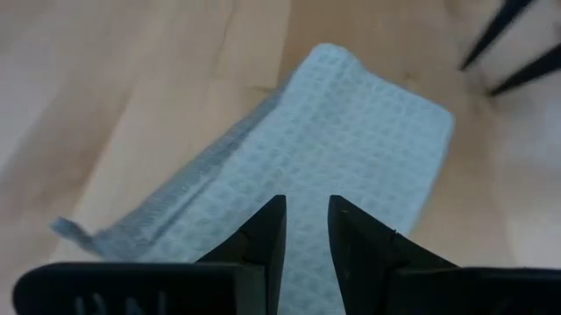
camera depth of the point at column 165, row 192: 15 centimetres.
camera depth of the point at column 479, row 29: 24 centimetres.
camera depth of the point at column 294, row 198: 14 centimetres.
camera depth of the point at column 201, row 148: 17 centimetres.
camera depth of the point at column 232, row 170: 14 centimetres.
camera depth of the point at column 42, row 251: 13 centimetres.
